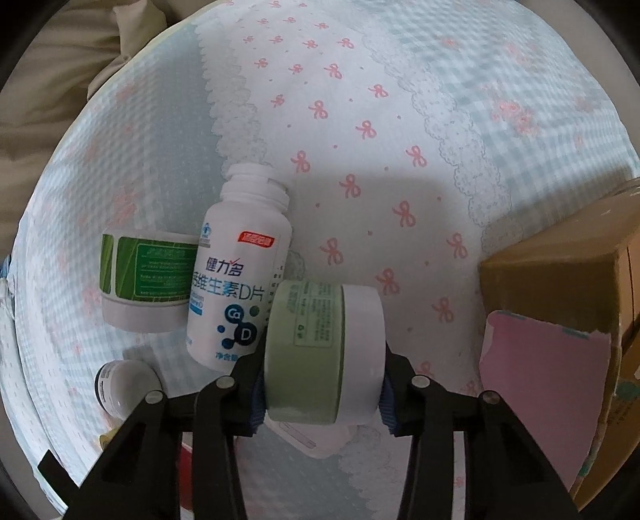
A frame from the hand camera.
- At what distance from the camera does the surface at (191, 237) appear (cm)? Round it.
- Depth: 13 centimeters.
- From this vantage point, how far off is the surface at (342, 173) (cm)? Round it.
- Looks like 14 centimeters.
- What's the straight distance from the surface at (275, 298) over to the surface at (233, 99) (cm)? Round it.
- Around 17 centimeters.
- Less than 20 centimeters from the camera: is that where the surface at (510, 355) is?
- yes
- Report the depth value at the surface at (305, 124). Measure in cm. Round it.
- The camera is 14 centimeters from the surface at (305, 124).
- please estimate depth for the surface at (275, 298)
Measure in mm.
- About 102 millimeters.
